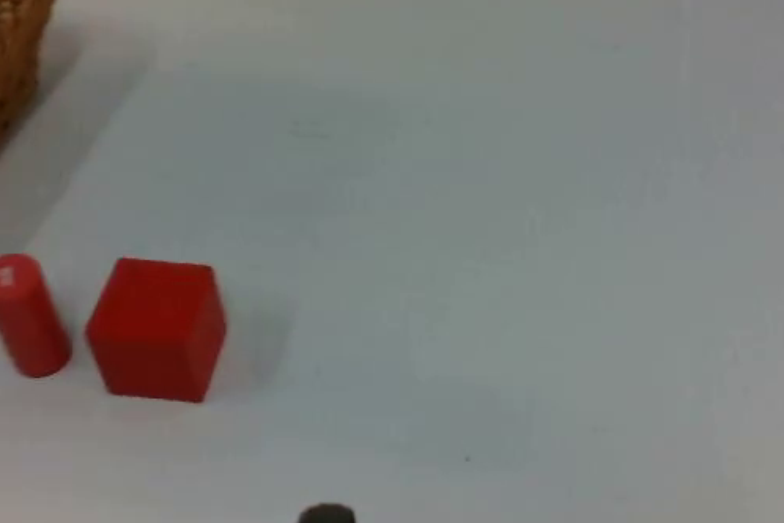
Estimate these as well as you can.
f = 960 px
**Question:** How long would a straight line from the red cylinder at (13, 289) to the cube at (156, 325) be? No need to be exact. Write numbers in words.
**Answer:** sixty-seven millimetres

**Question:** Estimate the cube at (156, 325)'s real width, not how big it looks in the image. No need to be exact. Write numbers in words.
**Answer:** sixty-nine millimetres

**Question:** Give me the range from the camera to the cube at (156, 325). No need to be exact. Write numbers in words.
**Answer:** four hundred thirty-seven millimetres

